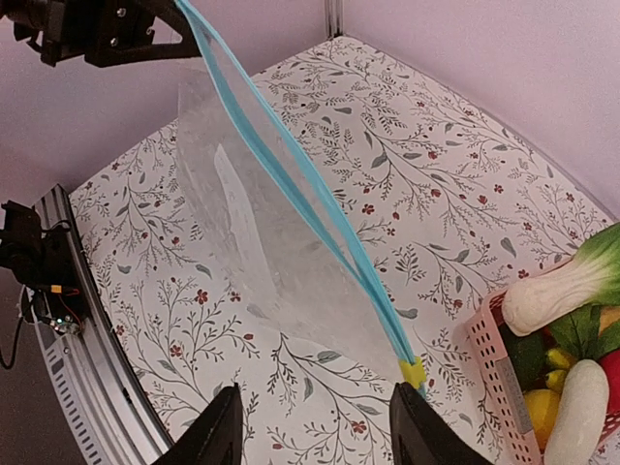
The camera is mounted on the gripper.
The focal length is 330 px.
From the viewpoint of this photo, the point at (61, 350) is 0.364m away.
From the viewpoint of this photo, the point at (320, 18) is 0.691m away.
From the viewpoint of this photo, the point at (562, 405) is 0.224m away.
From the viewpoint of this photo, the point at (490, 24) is 0.428m away.
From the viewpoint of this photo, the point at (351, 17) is 0.670m away.
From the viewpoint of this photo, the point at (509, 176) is 0.460m away.
